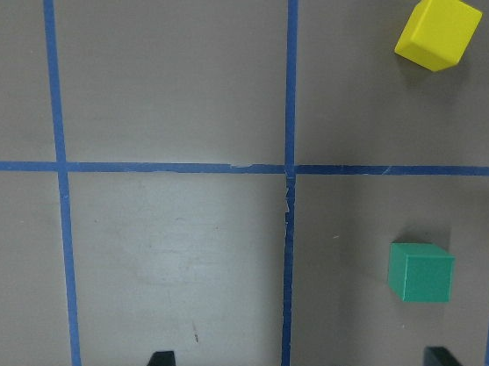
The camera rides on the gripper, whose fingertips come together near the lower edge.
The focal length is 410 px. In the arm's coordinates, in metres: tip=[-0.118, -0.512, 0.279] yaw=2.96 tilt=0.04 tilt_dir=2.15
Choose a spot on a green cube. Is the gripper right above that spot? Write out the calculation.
Green cube: at (421, 268)
Where the gripper would land: (270, 227)
Gap right in the picture ~ 0.147 m
Gap up in the picture ~ -0.036 m
Picture right, in the arm's axes = (cos(yaw), sin(yaw)) = (cos(2.96), sin(2.96)) = (-0.984, 0.181)
Picture up, in the arm's axes = (-sin(yaw), cos(yaw)) = (-0.181, -0.984)
Move = gap right * picture right + gap up * picture up = 0.147 * (-0.984, 0.181) + (-0.036) * (-0.181, -0.984) = (-0.138, 0.062) m
Goal = tip + move = (-0.118, -0.512) + (-0.138, 0.062) = (-0.256, -0.450) m
Length of the move = sqrt((-0.138)**2 + 0.062**2) = 0.151 m
Lined up (within 0.02 m)? 0.151 >= 0.02, so no
